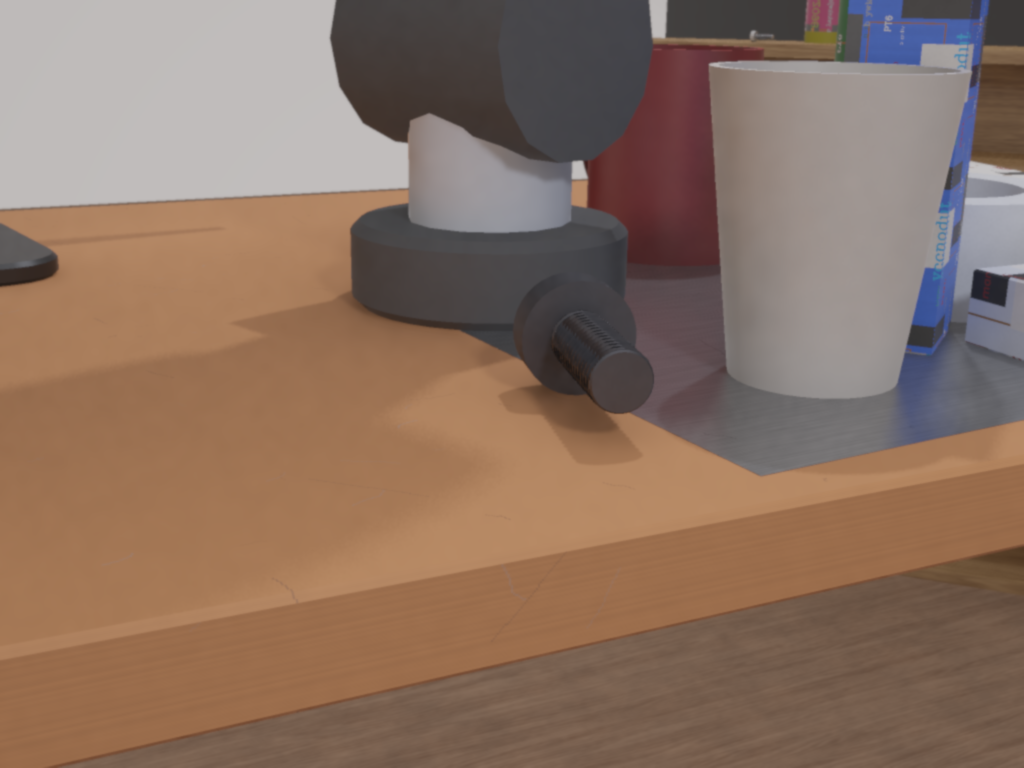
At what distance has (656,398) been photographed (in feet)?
1.349

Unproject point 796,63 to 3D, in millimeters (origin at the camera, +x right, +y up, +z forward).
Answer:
(100, 113, 448)

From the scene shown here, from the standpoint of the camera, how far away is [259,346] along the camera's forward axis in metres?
0.466

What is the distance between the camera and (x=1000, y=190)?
57.1cm

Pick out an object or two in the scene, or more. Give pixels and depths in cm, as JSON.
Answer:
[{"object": "bolt", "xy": [583, 342], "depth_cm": 37.6}]

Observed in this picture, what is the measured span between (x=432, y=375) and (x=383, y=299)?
0.256 ft

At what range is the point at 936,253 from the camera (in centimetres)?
45.5

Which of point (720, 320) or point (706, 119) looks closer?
point (720, 320)

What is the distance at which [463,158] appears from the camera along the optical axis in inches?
19.44

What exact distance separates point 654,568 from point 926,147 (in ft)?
0.544

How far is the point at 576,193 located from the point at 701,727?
736 mm

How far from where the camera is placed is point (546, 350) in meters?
0.406

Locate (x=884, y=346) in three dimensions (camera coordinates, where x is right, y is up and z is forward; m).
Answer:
(0.121, 0.012, 0.411)

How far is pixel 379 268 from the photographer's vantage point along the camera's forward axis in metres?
0.499

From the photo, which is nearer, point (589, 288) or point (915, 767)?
point (589, 288)

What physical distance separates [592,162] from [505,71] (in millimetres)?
185

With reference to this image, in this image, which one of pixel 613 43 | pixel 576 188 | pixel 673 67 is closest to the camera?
pixel 613 43

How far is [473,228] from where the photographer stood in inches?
19.74
